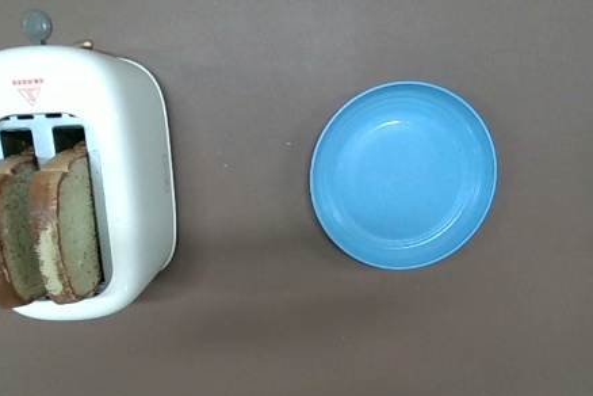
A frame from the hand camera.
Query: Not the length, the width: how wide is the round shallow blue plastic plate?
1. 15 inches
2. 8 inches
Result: 2
